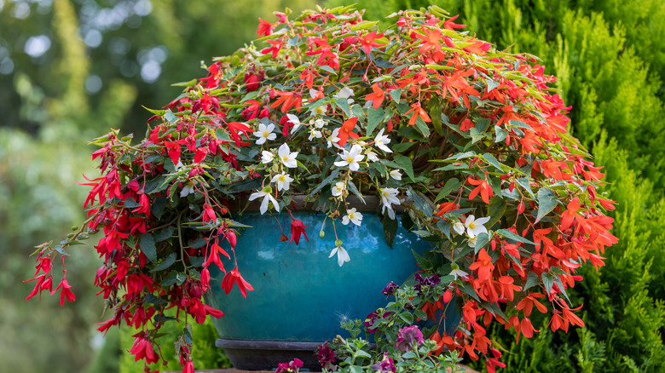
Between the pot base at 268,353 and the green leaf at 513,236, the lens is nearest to the green leaf.
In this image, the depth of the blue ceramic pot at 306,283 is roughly 122.1 cm.
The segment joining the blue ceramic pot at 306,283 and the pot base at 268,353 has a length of 14.1 cm.
